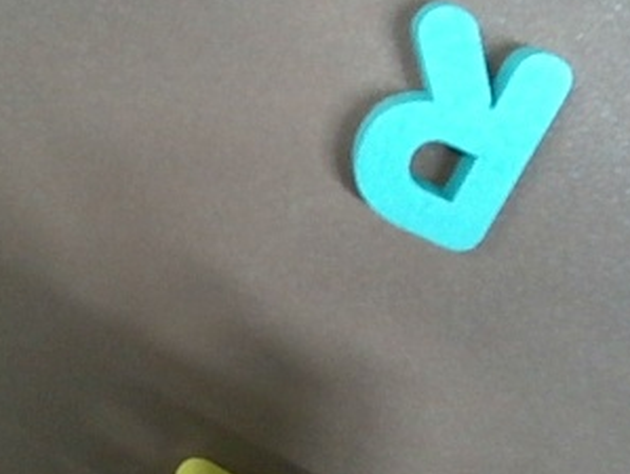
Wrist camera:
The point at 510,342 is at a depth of 147 millimetres.
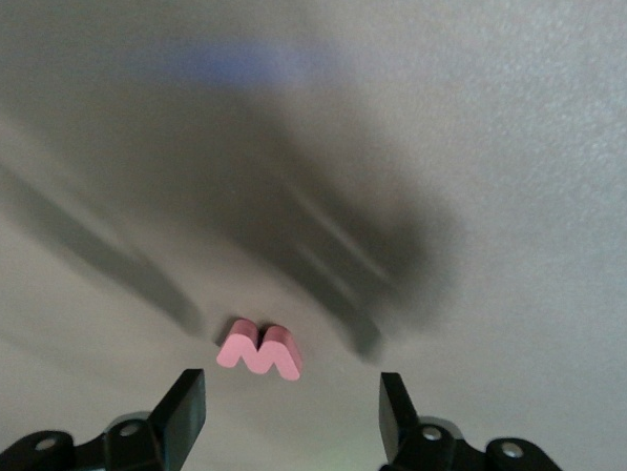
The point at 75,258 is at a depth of 157 millimetres.
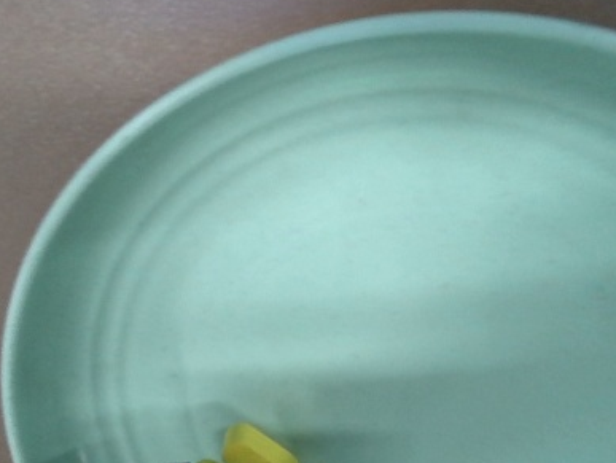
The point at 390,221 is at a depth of 142 millimetres.
